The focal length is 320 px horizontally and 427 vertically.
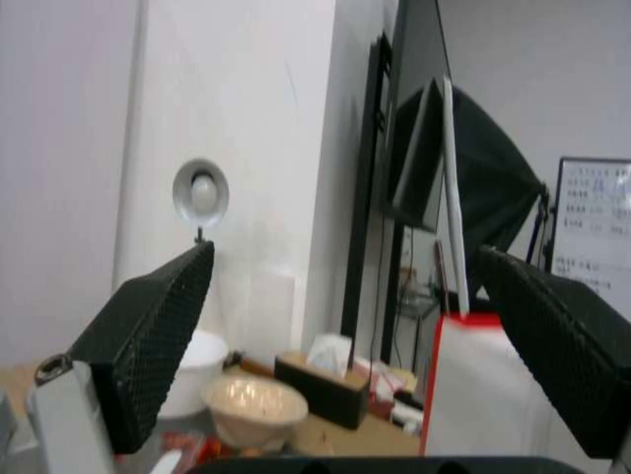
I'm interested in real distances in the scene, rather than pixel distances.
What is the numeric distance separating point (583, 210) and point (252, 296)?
218.8 centimetres

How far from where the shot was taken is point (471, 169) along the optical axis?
123.3 cm

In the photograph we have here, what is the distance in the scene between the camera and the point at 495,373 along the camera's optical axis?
227 mm

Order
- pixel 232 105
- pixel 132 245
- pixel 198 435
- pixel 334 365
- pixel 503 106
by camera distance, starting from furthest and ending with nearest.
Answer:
pixel 503 106, pixel 132 245, pixel 232 105, pixel 334 365, pixel 198 435

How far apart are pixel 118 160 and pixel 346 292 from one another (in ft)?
3.20

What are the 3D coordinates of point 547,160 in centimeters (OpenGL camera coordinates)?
(177.6, 45.2, -244.2)

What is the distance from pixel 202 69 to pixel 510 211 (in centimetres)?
120.6

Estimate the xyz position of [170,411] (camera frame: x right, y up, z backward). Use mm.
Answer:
(-290, -257, -623)

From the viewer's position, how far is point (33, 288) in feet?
3.45

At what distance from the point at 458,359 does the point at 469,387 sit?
0.054 feet

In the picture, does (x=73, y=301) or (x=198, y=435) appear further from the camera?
(x=73, y=301)

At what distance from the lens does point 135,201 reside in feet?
4.07

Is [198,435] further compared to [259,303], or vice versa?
[259,303]

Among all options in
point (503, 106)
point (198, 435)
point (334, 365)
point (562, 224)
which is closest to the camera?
point (198, 435)

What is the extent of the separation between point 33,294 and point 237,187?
749 millimetres

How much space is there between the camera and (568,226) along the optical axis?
2036 mm

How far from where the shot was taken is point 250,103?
3.260 feet

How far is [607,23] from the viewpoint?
2.30 metres

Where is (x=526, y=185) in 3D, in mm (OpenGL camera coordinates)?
(824, 154, -1249)

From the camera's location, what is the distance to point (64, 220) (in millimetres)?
1101

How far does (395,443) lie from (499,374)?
1.724ft

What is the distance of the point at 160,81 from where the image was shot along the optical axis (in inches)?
46.94

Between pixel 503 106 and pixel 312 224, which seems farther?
pixel 503 106
